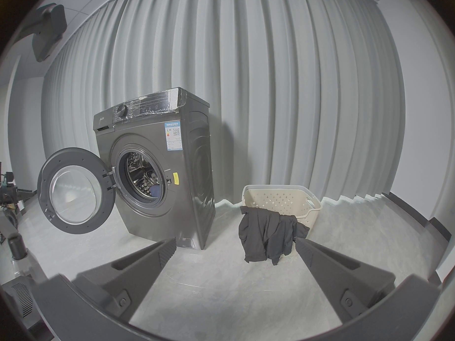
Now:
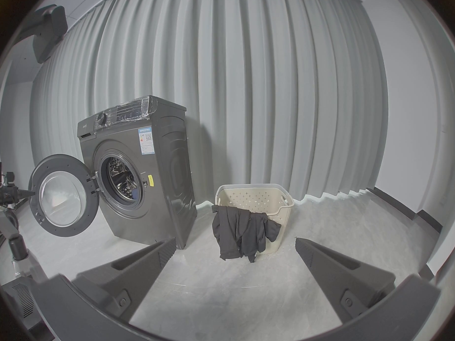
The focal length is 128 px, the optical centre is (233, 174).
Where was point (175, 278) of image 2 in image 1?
[196, 280]
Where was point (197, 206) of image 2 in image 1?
[215, 205]
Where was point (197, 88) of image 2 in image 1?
[219, 85]
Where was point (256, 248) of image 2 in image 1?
[281, 250]
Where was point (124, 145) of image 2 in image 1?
[147, 140]
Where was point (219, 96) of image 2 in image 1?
[242, 93]
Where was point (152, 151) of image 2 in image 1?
[179, 147]
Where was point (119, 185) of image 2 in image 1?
[136, 181]
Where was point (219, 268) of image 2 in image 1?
[241, 271]
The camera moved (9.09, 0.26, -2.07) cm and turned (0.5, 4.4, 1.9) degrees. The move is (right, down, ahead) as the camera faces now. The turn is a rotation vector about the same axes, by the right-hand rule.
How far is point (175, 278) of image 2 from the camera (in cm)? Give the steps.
Same point in image 1: (196, 280)
Lens distortion: too large to triangulate
Depth by eye: about 52.4 cm
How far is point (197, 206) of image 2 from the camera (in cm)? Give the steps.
Same point in image 1: (215, 205)
Lens distortion: small
With the camera's turn undone = (215, 205) rotated by (-0.5, -4.4, -1.9) degrees = (206, 207)
Parallax in x = 206 - 197 = 9 px, too small to triangulate
Depth by eye: about 116.9 cm
